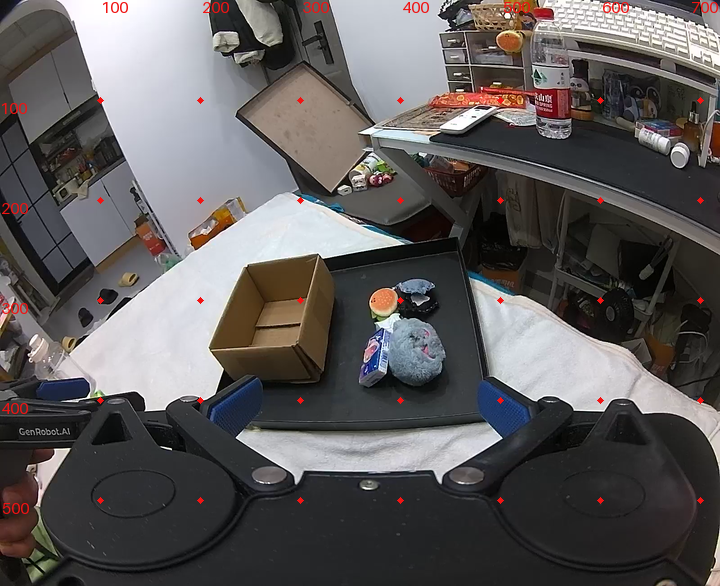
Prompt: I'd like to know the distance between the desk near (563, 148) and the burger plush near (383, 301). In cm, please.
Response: 37.3 centimetres

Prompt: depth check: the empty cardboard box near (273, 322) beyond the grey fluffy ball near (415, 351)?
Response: yes

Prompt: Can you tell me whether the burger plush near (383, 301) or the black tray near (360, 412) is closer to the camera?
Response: the black tray

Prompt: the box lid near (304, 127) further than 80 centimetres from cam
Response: yes

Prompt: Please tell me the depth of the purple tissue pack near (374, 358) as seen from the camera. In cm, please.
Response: 45.1 centimetres

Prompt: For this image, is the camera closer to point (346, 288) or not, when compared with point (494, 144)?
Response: no

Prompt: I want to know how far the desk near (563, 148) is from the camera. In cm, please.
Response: 39.7 centimetres

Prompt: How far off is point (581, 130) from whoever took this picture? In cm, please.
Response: 44.4 centimetres

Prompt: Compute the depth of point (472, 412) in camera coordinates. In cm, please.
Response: 40.3 centimetres

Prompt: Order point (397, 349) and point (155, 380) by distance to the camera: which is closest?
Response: point (397, 349)

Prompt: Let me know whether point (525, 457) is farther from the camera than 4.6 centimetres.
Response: yes

